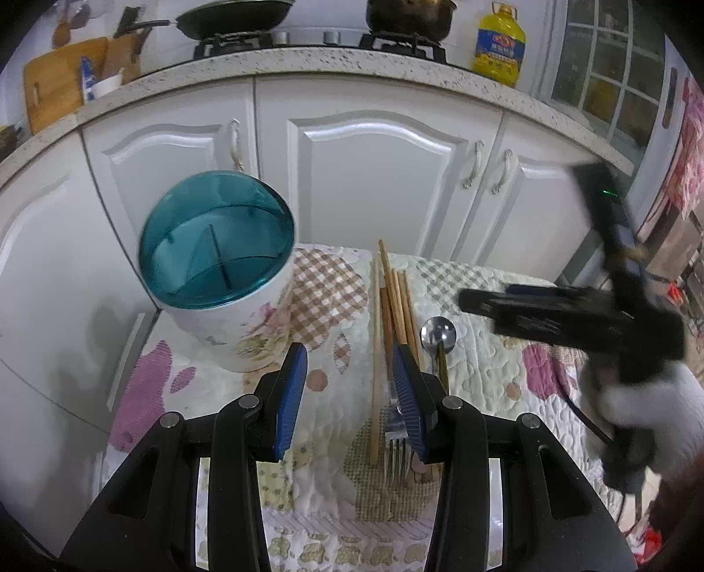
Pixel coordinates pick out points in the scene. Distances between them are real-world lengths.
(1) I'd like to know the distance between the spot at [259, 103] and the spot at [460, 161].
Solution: 0.379 m
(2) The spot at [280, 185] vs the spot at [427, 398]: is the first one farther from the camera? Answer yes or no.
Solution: Yes
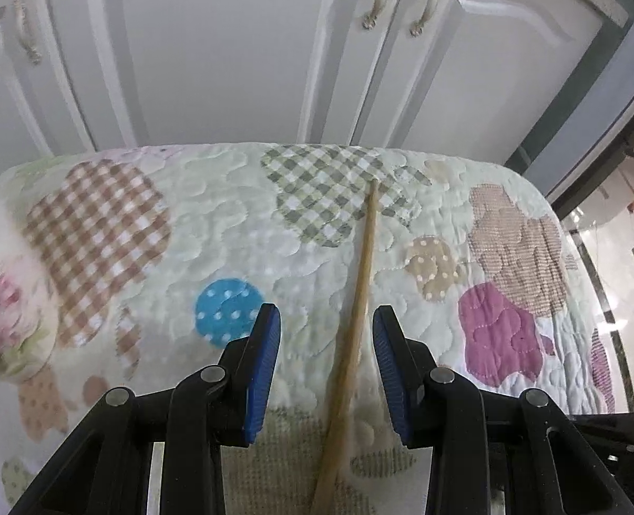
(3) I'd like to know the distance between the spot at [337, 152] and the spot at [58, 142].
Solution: 0.456 m
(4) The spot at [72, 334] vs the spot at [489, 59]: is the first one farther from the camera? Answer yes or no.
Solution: No
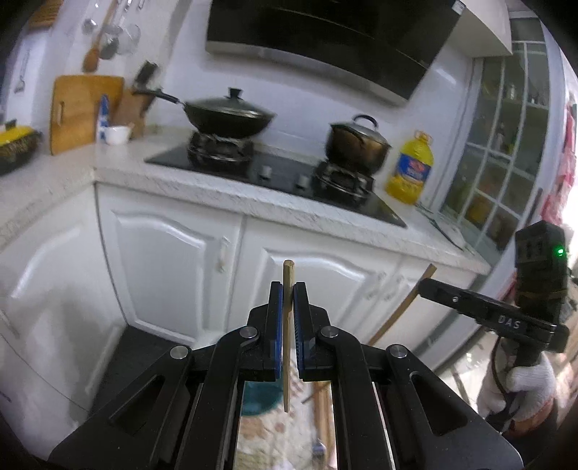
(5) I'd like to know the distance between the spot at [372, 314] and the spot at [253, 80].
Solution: 1.052 m
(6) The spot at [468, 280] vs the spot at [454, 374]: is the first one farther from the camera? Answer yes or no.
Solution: No
